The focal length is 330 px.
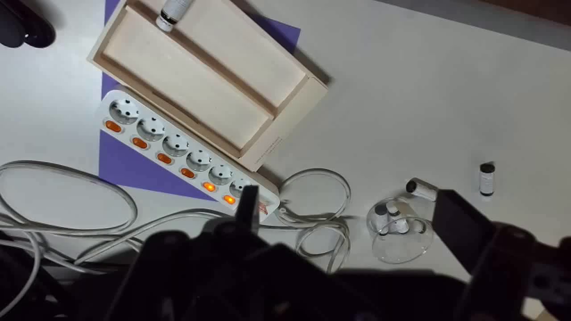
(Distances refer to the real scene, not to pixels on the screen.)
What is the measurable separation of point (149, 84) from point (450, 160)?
541mm

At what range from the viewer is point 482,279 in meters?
0.09

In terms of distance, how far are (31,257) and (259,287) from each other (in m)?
0.71

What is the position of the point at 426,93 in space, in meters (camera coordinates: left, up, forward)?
(-0.232, 0.114, 0.544)

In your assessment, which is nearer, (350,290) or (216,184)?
(350,290)

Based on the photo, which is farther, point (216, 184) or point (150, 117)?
point (216, 184)

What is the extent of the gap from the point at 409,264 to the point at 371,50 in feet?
1.66

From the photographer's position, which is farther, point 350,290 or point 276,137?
point 276,137

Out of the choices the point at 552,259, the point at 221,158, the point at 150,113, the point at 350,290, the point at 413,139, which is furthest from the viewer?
the point at 413,139

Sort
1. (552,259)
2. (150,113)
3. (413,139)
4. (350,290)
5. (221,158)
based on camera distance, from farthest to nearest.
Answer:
(413,139) → (221,158) → (150,113) → (552,259) → (350,290)

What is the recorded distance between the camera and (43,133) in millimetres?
506

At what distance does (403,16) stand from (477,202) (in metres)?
0.43

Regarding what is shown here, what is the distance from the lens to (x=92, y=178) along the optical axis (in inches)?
21.69

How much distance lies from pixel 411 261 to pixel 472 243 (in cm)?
68.2

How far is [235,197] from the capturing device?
55.9 cm

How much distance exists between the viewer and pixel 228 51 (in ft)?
1.54

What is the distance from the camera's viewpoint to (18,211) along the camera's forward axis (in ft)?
1.86

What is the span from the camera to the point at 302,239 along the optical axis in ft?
2.13

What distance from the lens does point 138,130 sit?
1.587 feet

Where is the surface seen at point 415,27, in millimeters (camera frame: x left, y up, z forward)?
(-191, 200, 486)

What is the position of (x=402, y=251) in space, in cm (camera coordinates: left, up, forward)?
(-24.7, -19.2, 69.9)

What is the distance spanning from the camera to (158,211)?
0.60 metres

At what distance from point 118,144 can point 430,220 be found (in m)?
0.60
